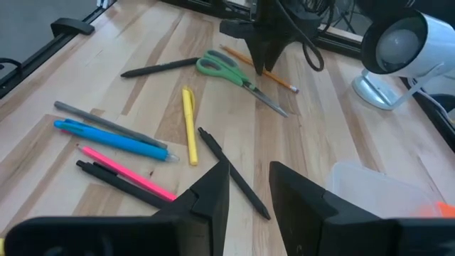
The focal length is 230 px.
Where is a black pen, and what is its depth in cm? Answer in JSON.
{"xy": [207, 138], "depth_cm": 30.6}
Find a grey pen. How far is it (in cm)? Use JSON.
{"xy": [64, 107], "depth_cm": 28.4}
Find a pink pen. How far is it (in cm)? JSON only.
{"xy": [136, 178], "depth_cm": 24.7}
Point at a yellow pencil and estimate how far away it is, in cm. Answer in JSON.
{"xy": [229, 50], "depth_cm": 48.0}
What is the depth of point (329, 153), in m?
0.356
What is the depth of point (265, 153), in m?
0.324
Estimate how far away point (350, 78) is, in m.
0.536
